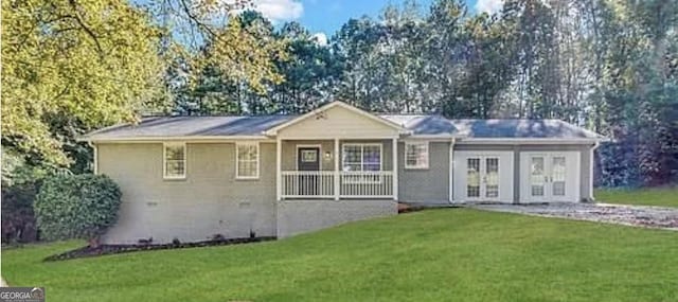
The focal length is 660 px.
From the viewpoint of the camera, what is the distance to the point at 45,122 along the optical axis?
19859 millimetres

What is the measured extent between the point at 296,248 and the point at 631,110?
19.2 m

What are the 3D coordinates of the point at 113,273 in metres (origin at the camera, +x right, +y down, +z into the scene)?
(-3.83, 2.09, 11.25)

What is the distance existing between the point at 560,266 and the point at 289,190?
31.4 ft

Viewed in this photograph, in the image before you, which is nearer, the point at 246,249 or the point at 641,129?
the point at 246,249

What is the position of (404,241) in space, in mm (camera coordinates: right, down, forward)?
(1203, 1662, 12195)

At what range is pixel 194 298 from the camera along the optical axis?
27.2 ft

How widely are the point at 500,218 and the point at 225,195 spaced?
7.66 meters

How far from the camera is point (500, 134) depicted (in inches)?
769

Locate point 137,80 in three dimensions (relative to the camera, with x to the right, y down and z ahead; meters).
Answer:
(-3.00, -1.06, 9.83)

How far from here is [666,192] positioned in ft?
78.0

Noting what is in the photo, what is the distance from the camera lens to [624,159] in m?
26.4

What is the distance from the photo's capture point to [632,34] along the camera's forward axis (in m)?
28.6

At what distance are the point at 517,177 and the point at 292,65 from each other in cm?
1360

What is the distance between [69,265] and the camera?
13.1m

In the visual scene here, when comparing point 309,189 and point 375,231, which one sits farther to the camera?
point 309,189

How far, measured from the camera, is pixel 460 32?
103ft

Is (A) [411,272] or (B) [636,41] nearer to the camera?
(A) [411,272]

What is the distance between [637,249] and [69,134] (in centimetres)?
1903

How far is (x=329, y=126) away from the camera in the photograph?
1717cm

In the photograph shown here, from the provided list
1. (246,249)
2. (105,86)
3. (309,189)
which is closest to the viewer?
(105,86)

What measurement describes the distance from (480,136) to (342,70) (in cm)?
1297

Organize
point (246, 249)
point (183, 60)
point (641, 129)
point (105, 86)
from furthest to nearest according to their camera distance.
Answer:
point (641, 129) > point (246, 249) > point (105, 86) > point (183, 60)
